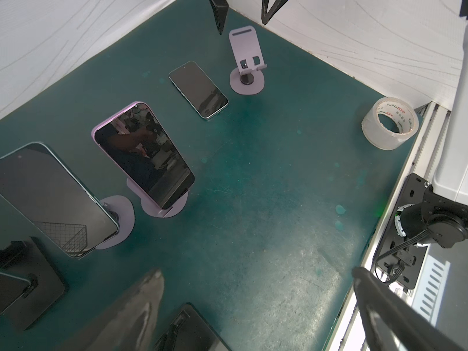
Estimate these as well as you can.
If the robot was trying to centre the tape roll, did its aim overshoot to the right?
No
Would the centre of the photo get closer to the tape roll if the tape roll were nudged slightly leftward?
Yes
